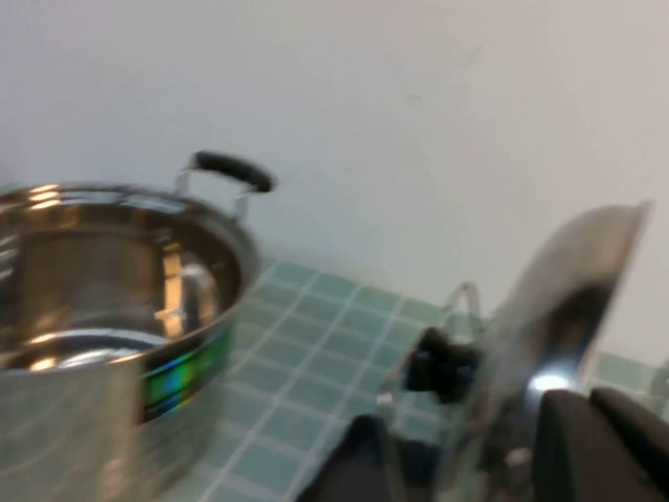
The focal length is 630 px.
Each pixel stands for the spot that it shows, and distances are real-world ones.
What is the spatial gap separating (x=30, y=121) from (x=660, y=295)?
29.25 inches

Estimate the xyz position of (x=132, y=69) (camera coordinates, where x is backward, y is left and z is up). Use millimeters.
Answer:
(-717, 225, 219)

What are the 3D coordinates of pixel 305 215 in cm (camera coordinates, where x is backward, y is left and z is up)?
(-72.1, 3.1, 5.6)

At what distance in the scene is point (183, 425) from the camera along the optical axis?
39.2 cm

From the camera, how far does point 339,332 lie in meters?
0.592

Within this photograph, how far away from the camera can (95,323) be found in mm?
522

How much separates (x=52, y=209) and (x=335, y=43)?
12.17 inches

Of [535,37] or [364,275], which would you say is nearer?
[535,37]

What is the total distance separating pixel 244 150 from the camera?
71.5 centimetres

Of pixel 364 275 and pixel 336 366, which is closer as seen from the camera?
pixel 336 366

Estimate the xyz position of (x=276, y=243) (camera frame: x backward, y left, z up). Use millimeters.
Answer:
(-749, 66, 26)

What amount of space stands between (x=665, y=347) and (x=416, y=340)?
0.844 feet

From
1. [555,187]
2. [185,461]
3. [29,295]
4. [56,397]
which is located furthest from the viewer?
[555,187]

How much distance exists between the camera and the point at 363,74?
63.0 centimetres

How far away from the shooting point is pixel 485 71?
588 mm

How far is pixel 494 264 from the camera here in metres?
0.668

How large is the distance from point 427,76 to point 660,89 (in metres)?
0.202

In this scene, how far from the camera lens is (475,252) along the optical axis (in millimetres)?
671

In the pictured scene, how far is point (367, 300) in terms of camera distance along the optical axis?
0.643 m

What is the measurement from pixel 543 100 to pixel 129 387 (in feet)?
1.452

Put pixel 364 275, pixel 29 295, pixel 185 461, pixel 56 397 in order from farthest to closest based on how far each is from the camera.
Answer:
pixel 364 275, pixel 29 295, pixel 185 461, pixel 56 397

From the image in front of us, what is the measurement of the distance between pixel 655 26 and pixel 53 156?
680 mm
